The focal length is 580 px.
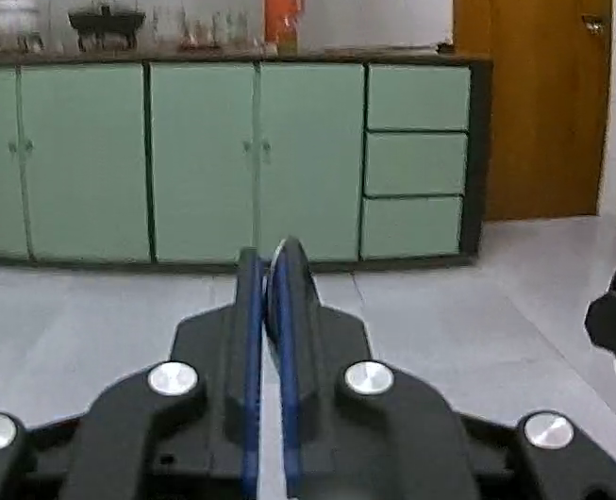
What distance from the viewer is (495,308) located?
184.3 cm

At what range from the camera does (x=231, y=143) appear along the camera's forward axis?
6.252ft

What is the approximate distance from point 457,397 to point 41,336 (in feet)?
3.75

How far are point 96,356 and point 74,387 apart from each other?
0.16 metres

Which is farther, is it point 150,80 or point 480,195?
point 480,195

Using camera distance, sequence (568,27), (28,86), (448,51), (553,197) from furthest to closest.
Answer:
(553,197), (568,27), (448,51), (28,86)

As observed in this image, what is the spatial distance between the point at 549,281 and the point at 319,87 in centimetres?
109.7

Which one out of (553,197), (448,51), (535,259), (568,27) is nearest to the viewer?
(448,51)

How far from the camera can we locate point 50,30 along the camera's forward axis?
217.7 cm

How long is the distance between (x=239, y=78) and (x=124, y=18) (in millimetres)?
527

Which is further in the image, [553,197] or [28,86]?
[553,197]

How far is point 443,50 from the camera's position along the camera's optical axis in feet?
6.53

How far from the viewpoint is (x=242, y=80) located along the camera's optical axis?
1.83m

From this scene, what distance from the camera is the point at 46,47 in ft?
7.19

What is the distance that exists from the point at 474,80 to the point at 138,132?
1.17 metres

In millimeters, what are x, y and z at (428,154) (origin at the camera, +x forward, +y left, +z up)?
(1984, -424, 325)

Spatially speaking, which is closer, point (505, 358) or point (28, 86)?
point (505, 358)

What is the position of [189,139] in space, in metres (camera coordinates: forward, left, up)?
(1.886, 0.397, 0.365)

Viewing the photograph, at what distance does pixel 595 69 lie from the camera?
2.53m

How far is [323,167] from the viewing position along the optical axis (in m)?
1.96

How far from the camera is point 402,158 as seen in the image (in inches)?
77.98

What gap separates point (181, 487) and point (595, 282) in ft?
7.22

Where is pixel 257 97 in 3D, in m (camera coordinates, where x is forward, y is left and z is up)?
(1.857, 0.167, 0.499)
